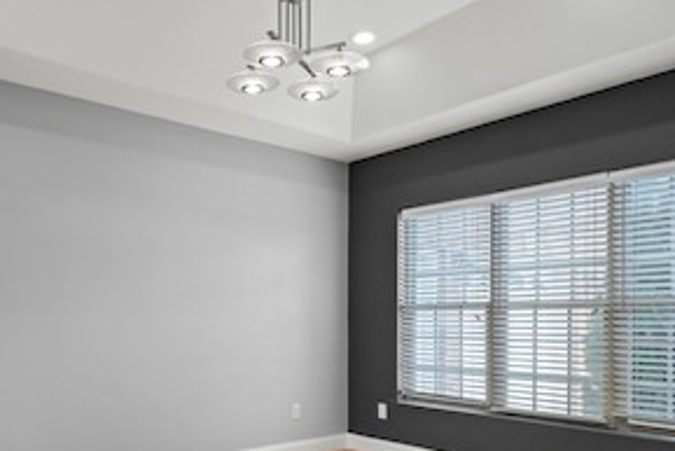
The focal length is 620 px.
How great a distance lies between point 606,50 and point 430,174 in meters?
1.73

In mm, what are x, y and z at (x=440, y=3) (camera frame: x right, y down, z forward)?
(613, -1375, 4384)

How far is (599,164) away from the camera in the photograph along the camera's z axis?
450cm

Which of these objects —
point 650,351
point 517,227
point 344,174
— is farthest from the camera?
point 344,174

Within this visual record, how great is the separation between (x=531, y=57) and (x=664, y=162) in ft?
3.40

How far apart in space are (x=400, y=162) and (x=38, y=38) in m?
3.16

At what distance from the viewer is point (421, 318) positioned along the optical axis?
215 inches

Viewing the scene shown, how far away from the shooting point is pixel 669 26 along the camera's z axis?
3.78 metres

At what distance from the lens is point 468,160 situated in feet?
17.2

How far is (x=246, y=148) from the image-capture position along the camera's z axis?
5.26 m

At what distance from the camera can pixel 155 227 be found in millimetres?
4525

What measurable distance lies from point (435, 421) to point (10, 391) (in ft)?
10.8

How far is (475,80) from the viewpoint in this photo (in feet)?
14.9

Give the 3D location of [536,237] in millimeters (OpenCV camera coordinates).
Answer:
(1407, 127, 4825)

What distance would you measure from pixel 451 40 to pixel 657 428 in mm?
2857

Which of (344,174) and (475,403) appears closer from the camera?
(475,403)

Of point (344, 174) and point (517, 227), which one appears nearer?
point (517, 227)

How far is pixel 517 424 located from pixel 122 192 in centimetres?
334

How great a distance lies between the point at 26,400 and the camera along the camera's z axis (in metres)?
3.66

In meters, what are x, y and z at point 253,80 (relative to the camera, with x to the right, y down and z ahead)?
(-0.44, -0.69, 3.19)

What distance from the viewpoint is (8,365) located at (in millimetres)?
3609

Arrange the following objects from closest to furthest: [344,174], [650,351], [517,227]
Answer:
[650,351] → [517,227] → [344,174]

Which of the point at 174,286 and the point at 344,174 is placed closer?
the point at 174,286
